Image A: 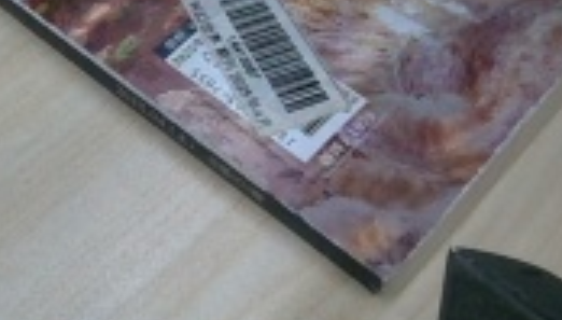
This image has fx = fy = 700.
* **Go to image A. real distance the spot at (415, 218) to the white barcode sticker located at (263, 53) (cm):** 5
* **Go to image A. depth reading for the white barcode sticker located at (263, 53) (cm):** 15
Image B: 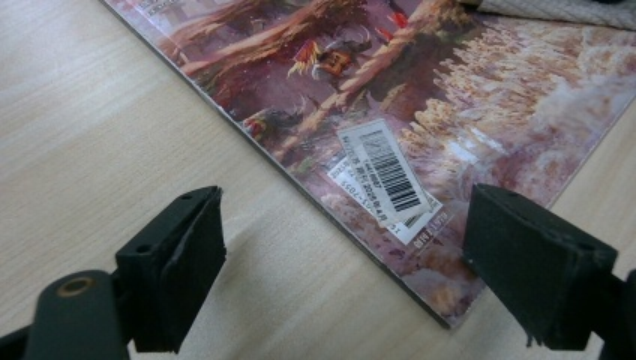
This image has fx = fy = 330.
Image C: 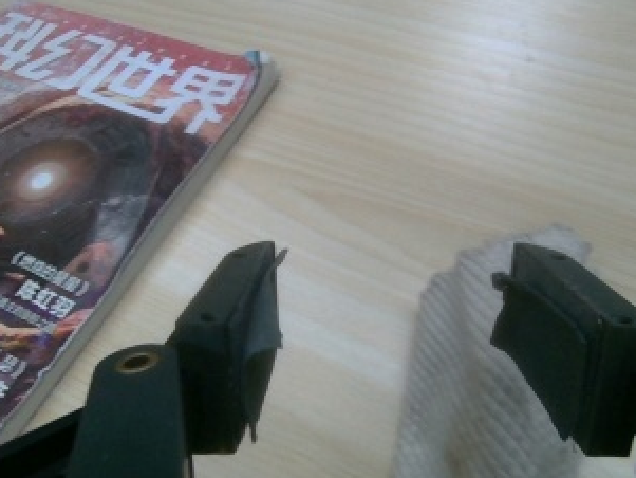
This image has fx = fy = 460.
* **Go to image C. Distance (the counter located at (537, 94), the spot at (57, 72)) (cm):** 24
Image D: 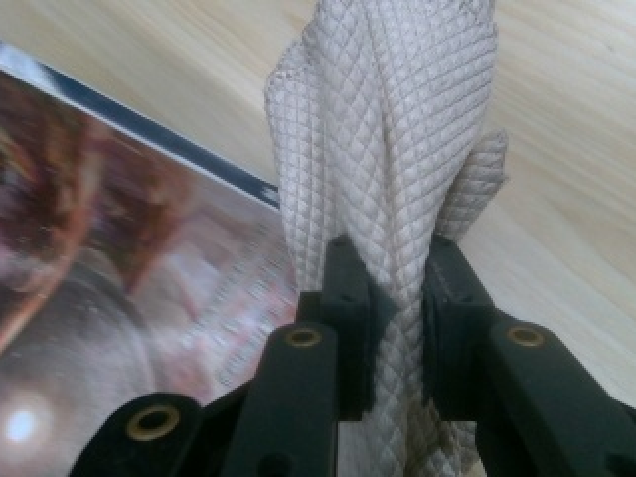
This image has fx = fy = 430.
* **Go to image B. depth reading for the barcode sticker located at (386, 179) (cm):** 11
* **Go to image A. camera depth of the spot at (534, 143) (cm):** 15
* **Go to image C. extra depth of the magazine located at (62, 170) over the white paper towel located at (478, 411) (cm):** 7
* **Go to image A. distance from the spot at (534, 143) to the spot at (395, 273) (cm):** 4
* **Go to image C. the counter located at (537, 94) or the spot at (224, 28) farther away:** spot at (224, 28)
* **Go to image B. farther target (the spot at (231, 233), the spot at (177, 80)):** spot at (177, 80)
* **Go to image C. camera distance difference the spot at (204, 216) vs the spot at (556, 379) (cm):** 13
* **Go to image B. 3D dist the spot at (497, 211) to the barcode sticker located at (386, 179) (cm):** 4
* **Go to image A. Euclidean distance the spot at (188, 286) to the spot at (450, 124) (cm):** 6
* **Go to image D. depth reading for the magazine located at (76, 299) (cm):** 16
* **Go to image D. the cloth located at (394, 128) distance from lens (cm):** 9
